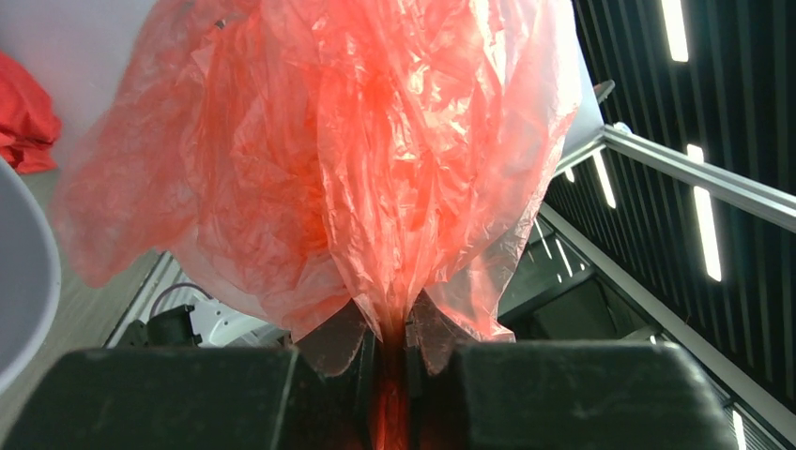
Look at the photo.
Do you need to move left to be aligned with the light grey trash bin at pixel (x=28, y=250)? Answer yes or no.
=> Yes
